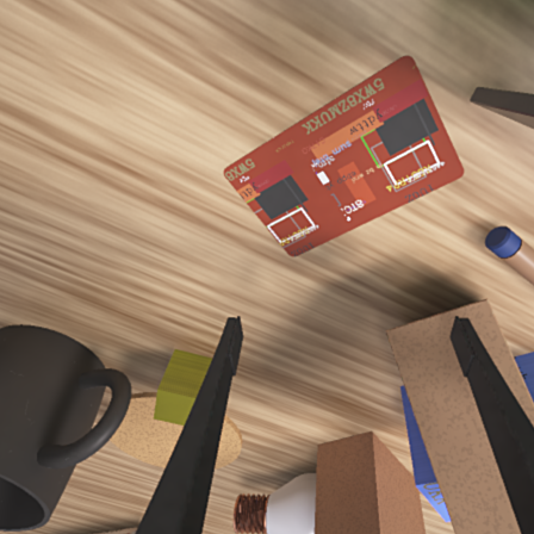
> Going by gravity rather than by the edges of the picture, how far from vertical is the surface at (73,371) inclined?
10 deg
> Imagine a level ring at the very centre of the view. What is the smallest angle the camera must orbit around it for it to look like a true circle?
40 deg
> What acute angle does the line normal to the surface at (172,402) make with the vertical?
0 deg
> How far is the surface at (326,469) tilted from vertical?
0 deg
